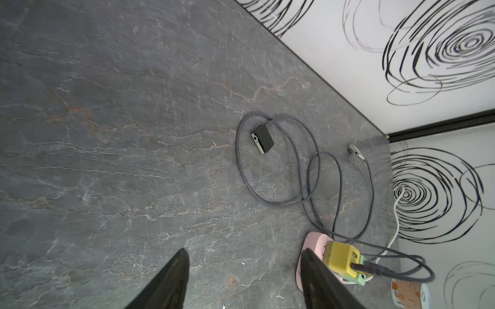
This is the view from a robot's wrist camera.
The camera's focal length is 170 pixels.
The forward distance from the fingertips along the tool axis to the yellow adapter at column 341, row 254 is 119 mm.
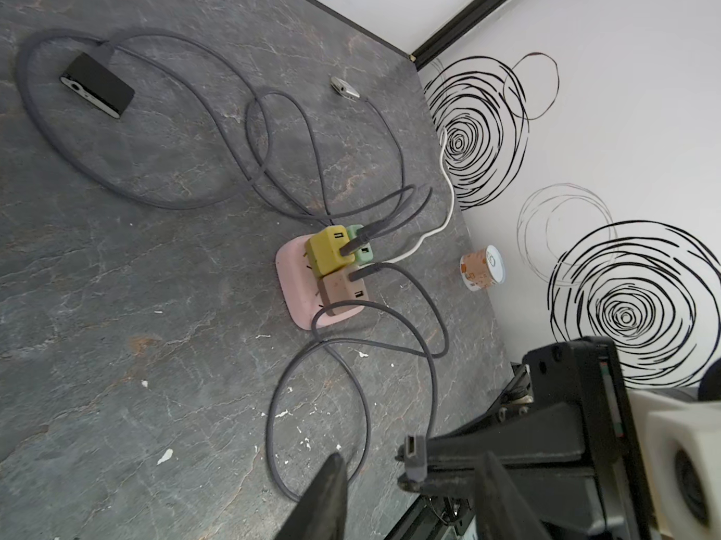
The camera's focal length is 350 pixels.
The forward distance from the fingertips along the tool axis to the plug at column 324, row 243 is 272 mm.
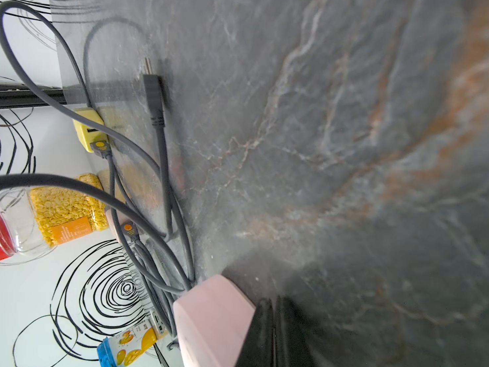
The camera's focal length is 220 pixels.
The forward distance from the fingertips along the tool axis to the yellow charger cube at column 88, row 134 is 208 mm.
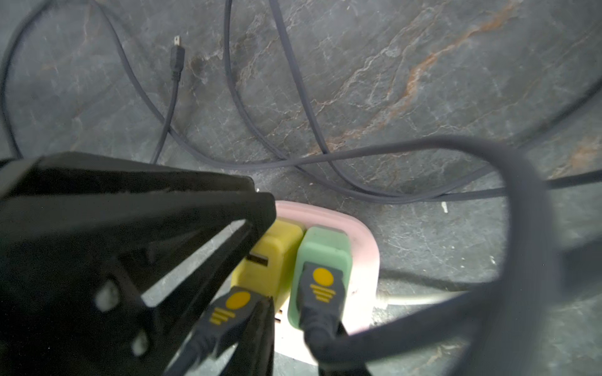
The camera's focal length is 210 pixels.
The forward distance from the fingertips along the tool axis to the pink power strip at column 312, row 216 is 58 mm.
